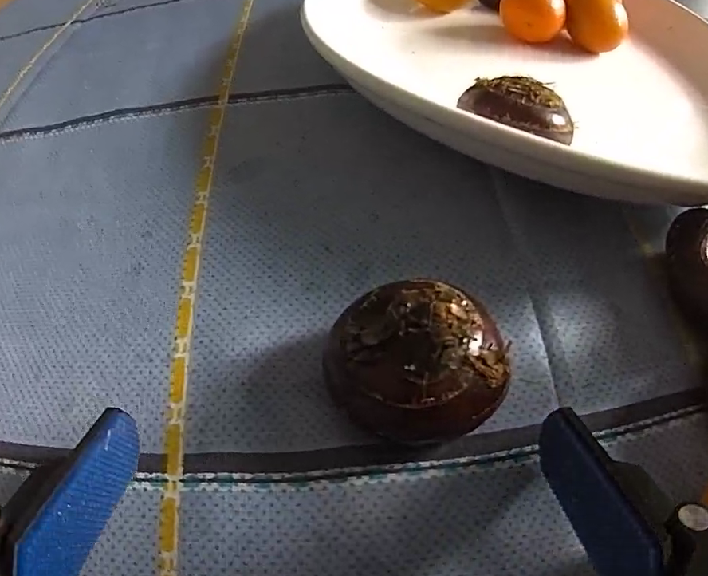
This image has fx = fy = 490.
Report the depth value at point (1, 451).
114 mm

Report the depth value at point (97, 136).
201 mm

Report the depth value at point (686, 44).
227 mm

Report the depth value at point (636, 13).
247 mm

